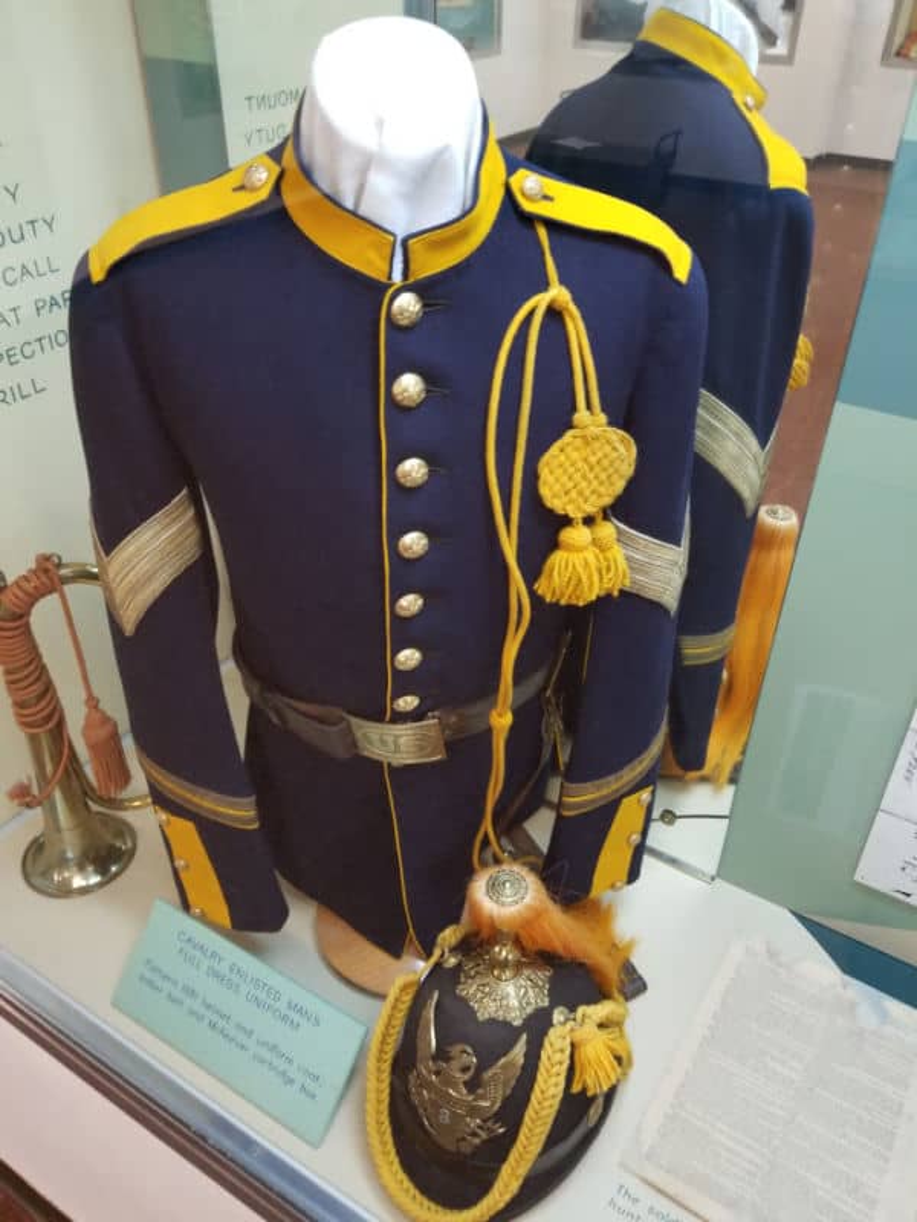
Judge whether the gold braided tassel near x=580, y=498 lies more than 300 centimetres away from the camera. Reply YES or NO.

NO

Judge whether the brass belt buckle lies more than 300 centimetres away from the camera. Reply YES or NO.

NO

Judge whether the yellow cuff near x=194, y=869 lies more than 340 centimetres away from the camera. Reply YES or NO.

NO

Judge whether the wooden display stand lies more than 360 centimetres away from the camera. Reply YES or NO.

NO

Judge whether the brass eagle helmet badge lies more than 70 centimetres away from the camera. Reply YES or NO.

YES

